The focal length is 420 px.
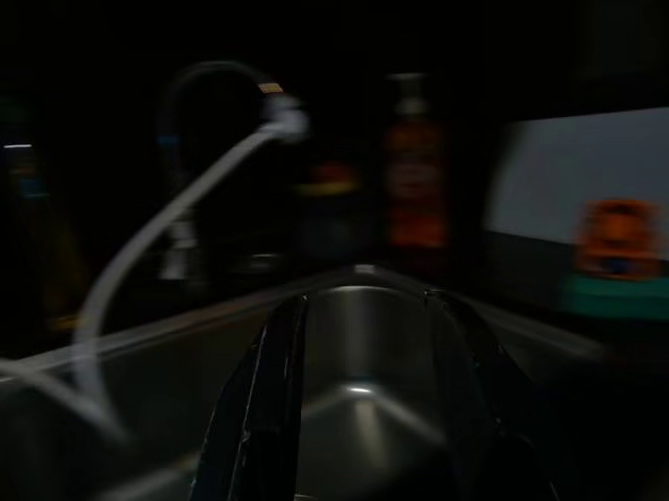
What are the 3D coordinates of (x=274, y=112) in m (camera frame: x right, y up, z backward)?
(-0.074, 0.156, -0.505)

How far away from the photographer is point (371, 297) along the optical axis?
2.044 ft

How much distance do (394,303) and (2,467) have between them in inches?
18.27

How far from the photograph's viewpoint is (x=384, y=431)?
23.25 inches

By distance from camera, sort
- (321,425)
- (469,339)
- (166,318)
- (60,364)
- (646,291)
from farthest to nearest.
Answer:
1. (321,425)
2. (166,318)
3. (60,364)
4. (646,291)
5. (469,339)

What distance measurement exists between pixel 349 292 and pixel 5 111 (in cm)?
46.8

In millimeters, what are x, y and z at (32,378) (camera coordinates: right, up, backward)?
(-322, -145, -445)

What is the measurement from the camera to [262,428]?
0.064 m

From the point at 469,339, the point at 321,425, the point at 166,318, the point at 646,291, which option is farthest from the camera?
the point at 321,425

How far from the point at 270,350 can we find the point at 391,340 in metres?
0.553

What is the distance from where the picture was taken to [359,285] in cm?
63.8

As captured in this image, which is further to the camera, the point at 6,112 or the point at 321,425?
the point at 321,425

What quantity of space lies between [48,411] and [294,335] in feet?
1.619

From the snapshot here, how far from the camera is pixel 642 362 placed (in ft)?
1.117

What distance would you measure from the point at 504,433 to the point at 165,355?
0.527 meters

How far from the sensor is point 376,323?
2.036 ft

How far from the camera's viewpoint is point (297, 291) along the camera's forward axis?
61.3 cm

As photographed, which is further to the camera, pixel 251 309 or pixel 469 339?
pixel 251 309

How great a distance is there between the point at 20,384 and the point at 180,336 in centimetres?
16.5

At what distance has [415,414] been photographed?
1.930 ft

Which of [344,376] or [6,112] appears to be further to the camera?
[344,376]

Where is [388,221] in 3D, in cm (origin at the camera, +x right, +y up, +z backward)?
(8.5, 3.4, -68.6)

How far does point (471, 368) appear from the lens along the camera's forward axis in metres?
0.074
